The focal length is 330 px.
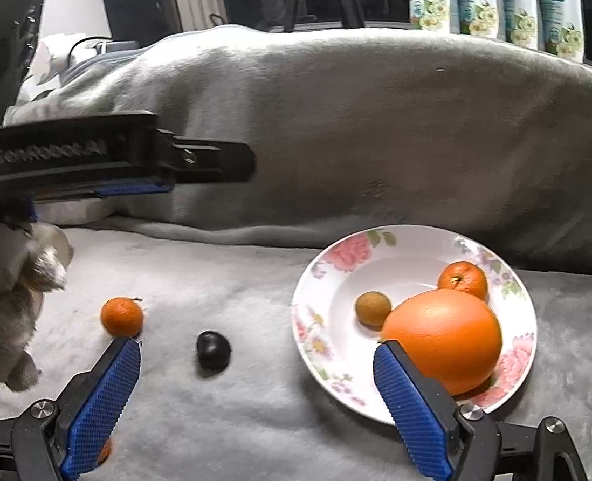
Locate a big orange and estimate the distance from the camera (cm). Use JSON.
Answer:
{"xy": [446, 338], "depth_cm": 15.6}

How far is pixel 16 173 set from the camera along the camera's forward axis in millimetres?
64

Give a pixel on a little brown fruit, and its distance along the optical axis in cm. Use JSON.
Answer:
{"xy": [372, 309], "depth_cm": 22.5}

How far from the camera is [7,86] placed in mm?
87

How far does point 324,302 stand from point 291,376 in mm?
58

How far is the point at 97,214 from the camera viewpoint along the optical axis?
372 millimetres

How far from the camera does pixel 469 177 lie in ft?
0.806

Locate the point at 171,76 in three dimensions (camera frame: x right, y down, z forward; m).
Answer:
(-0.108, -0.150, 0.259)

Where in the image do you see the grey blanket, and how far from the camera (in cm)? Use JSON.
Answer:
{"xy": [252, 479], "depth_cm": 15.2}

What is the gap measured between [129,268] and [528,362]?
1.192 feet

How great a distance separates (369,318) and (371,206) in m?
0.111

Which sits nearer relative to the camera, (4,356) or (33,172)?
(33,172)

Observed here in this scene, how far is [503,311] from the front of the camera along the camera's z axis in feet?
0.687

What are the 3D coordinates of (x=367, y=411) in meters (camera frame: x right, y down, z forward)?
(0.041, 0.089, 0.157)

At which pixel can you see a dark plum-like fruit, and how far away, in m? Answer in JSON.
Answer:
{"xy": [213, 349], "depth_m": 0.214}

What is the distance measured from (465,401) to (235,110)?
0.871ft

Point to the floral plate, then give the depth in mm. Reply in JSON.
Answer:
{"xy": [309, 338], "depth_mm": 205}

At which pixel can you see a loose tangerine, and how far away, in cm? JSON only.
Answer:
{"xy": [121, 316], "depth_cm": 23.0}

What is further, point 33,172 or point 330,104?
point 330,104

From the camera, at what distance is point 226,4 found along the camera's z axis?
87.6cm

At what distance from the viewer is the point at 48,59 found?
0.275 m

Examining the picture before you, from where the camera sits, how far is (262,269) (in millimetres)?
300

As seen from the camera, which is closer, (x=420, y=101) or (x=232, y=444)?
(x=232, y=444)
